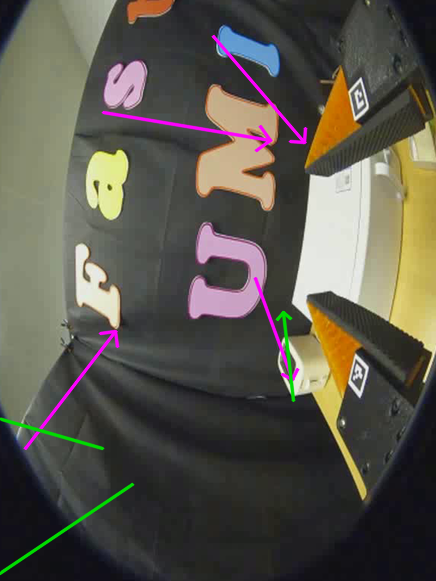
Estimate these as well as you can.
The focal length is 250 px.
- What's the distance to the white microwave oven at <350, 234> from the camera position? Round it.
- 37 cm
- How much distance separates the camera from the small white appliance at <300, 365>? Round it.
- 66 cm
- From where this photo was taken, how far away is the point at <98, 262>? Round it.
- 79 cm
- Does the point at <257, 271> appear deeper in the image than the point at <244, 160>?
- yes
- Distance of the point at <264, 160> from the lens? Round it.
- 69 cm
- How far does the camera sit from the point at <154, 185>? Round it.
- 72 cm
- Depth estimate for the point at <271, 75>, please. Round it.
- 54 cm
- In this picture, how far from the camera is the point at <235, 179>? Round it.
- 70 cm
